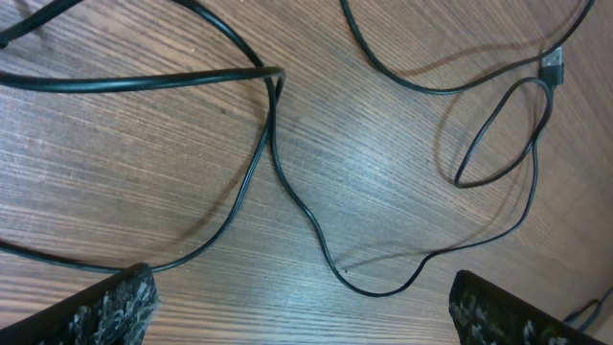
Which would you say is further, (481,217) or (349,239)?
(481,217)

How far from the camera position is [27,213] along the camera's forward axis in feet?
0.473

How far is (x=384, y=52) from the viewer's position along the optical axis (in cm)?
18.7

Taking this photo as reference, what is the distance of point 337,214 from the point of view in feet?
0.730

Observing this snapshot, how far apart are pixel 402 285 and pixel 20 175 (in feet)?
0.939

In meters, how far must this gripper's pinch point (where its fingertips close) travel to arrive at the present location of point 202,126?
0.103

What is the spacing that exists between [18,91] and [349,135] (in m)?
0.163

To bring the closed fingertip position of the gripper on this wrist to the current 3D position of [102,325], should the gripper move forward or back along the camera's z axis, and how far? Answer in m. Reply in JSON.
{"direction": "back", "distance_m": 0.023}

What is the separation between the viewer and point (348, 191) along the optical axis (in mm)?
218

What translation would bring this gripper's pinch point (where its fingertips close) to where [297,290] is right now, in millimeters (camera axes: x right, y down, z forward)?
(-6, 56, 142)

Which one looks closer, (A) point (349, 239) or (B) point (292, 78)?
(B) point (292, 78)

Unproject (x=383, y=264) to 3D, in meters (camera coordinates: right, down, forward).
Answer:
(0.066, 0.078, 0.266)

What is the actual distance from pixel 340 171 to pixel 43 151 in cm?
15.8

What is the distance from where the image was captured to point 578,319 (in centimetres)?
55.6

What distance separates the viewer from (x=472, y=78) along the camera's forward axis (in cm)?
22.4

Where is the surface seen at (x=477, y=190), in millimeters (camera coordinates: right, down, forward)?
(154, 15, 280)

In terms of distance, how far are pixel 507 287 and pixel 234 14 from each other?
1.419 feet

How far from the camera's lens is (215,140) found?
0.167 m

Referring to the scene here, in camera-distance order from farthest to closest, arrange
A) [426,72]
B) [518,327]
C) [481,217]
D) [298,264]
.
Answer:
1. [481,217]
2. [298,264]
3. [426,72]
4. [518,327]

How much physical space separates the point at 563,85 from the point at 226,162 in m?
0.297

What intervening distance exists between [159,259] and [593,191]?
48.0cm

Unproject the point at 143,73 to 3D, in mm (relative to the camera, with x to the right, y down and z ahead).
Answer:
(-75, -46, 141)

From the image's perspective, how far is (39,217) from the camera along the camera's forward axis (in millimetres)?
147

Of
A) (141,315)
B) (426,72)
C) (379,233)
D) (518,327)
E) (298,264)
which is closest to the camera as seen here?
(518,327)

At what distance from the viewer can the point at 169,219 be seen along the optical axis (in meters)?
0.174

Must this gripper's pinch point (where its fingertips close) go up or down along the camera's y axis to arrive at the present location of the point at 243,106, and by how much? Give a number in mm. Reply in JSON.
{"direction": "up", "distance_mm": 69}

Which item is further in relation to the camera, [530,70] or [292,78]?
[530,70]
